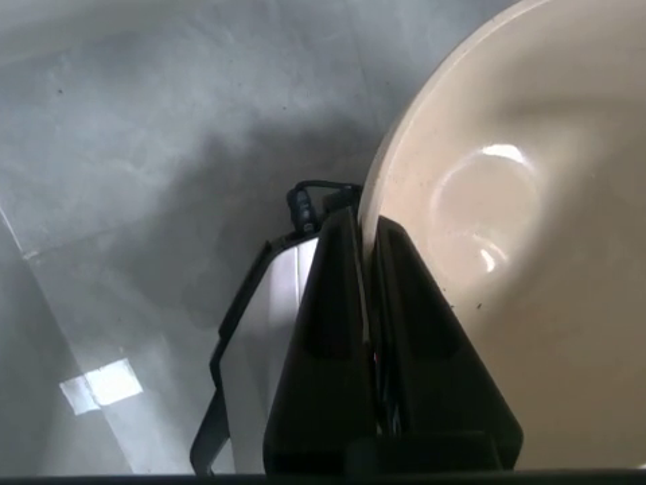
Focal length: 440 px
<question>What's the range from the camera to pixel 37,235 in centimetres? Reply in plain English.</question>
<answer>65.2 cm or so.</answer>
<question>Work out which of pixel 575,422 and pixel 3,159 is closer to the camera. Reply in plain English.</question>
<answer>That would be pixel 575,422.</answer>
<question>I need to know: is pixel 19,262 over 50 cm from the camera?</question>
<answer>yes</answer>
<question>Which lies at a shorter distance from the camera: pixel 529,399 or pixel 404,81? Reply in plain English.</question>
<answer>Pixel 529,399.</answer>
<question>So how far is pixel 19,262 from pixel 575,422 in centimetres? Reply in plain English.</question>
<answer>It's about 73.1 cm.</answer>
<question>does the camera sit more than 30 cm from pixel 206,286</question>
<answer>yes</answer>
